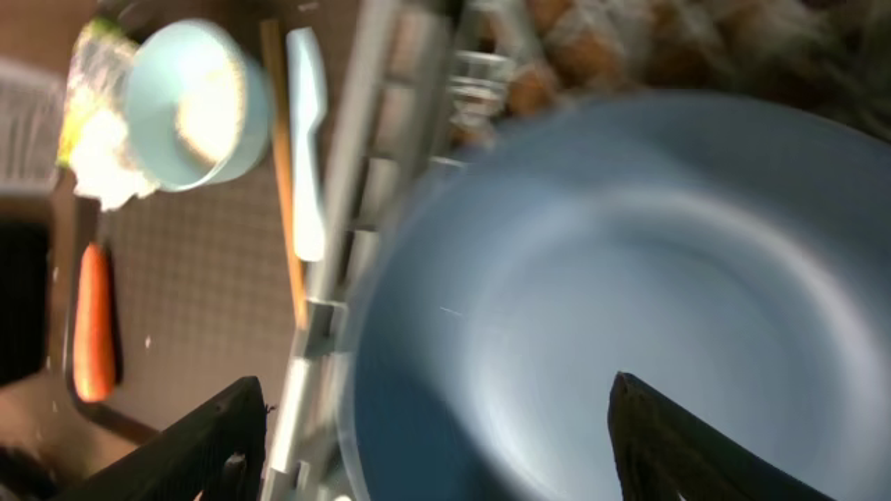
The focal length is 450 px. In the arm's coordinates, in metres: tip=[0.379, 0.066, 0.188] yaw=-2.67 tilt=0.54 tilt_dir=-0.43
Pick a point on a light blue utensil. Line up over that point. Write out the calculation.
Light blue utensil: at (187, 50)
Going straight down, the gripper lands at: (553, 303)
Error right in the picture ≈ -0.264 m
Error up in the picture ≈ 0.177 m
Picture right, in the arm's axes = (cos(yaw), sin(yaw)) = (cos(-2.67), sin(-2.67)) = (-0.891, -0.454)
Picture up, in the arm's axes = (-sin(yaw), cos(yaw)) = (0.454, -0.891)
Move = error right · picture right + error up · picture up = -0.264 · (-0.891, -0.454) + 0.177 · (0.454, -0.891) = (0.316, -0.038) m
New position = tip + move = (0.379, 0.066) + (0.316, -0.038) = (0.695, 0.028) m
Length of the move = √(0.316² + (-0.038)²) = 0.318 m
Lined up before moving (within 0.02 m)? 0.318 ≥ 0.02, so no
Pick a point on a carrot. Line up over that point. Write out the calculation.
Carrot: at (93, 348)
Going straight down, the gripper lands at: (553, 303)
Error right in the picture ≈ -0.405 m
Error up in the picture ≈ -0.063 m
Picture right, in the arm's axes = (cos(yaw), sin(yaw)) = (cos(-2.67), sin(-2.67)) = (-0.891, -0.454)
Picture up, in the arm's axes = (-sin(yaw), cos(yaw)) = (0.454, -0.891)
Move = error right · picture right + error up · picture up = -0.405 · (-0.891, -0.454) + (-0.063) · (0.454, -0.891) = (0.332, 0.240) m
New position = tip + move = (0.379, 0.066) + (0.332, 0.240) = (0.711, 0.306) m
Length of the move = √(0.332² + 0.240²) = 0.410 m
Lined up before moving (within 0.02 m)? 0.410 ≥ 0.02, so no
